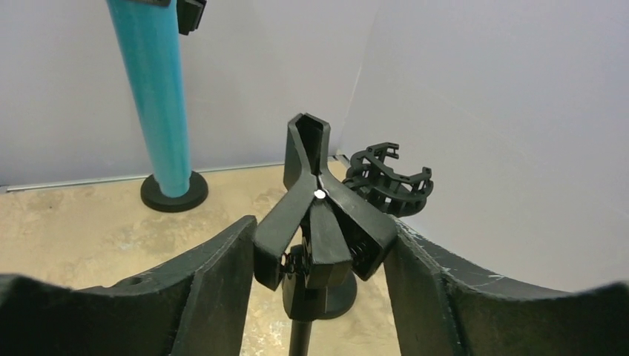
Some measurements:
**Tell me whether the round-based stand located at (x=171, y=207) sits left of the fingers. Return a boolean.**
True

